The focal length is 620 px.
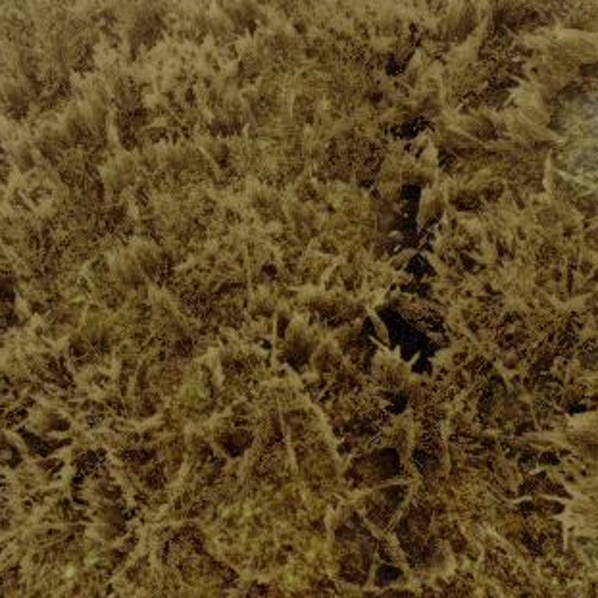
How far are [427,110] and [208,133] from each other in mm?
1184

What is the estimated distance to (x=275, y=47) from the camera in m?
3.65

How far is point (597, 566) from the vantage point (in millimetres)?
2504

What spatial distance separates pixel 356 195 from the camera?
332cm

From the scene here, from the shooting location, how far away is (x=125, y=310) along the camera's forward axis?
123 inches

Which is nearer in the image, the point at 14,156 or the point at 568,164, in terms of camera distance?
the point at 568,164

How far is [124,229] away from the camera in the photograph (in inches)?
131

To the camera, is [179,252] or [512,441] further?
[179,252]

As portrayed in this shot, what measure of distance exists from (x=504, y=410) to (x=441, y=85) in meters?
1.58

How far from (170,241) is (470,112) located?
5.25 feet

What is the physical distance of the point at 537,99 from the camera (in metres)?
3.12

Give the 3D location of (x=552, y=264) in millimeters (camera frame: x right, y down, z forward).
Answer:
(917, -143, 2543)

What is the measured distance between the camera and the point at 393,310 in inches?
121

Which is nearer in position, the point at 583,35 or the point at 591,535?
the point at 591,535

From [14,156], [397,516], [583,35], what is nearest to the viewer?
[397,516]

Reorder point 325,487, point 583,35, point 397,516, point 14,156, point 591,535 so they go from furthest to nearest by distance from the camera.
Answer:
point 14,156 > point 583,35 > point 325,487 > point 397,516 > point 591,535

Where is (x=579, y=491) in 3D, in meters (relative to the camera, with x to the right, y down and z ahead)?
(0.95, 0.67, 2.47)

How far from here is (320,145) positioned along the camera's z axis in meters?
3.03

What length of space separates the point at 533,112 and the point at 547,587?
6.69 ft

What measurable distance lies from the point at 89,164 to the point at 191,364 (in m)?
1.45

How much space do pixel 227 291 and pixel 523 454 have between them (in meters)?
1.46

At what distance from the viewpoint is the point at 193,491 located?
2.57 meters

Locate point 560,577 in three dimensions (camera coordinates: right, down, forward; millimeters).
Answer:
(906, 1000, 2534)
